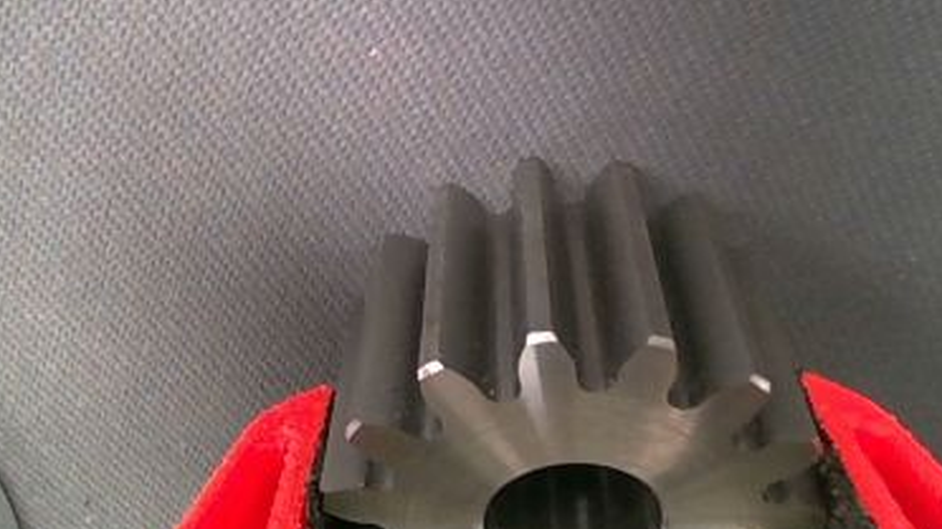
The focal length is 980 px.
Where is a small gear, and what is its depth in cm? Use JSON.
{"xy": [654, 439], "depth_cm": 7.5}
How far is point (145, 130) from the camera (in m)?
0.09
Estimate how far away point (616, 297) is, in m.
0.08
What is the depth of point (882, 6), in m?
0.08
